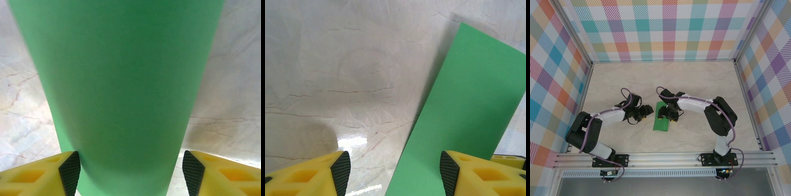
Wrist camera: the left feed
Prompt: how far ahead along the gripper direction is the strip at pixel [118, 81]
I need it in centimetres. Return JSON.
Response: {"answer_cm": 0.8}

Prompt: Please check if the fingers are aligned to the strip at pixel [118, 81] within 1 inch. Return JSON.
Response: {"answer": false}

